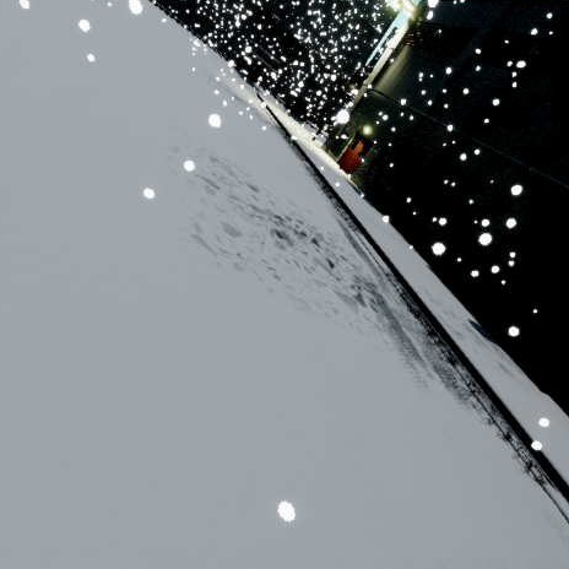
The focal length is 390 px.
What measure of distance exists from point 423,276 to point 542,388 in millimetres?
4944

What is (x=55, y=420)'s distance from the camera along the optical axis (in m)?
2.38

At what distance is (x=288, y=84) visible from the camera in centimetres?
5127

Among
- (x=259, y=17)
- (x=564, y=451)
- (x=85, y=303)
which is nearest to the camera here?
(x=85, y=303)

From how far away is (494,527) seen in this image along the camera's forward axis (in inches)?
167

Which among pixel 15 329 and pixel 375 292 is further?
pixel 375 292

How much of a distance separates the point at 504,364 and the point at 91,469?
10.8 meters

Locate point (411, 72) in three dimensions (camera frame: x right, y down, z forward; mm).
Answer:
(7537, -12310, 24298)

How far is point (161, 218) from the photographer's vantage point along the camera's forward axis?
5.46 meters

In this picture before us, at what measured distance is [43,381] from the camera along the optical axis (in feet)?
8.33

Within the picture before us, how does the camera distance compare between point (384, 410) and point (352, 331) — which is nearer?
point (384, 410)

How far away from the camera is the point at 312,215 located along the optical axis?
11.5 meters

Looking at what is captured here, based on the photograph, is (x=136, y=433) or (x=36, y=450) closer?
(x=36, y=450)

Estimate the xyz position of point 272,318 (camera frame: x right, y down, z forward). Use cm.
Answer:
(-14, 46, 509)

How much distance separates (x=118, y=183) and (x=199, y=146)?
4640 millimetres

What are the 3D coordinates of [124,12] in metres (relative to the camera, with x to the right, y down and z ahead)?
(-7.98, -13.46, 21.42)

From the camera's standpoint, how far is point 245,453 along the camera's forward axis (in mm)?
3012

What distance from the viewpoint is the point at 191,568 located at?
212cm

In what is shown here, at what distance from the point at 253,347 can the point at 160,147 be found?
525 centimetres

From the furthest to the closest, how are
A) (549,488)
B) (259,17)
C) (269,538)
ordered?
1. (259,17)
2. (549,488)
3. (269,538)

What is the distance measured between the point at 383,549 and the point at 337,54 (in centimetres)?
5613

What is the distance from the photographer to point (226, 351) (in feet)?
12.9

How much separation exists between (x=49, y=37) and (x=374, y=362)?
9724 mm
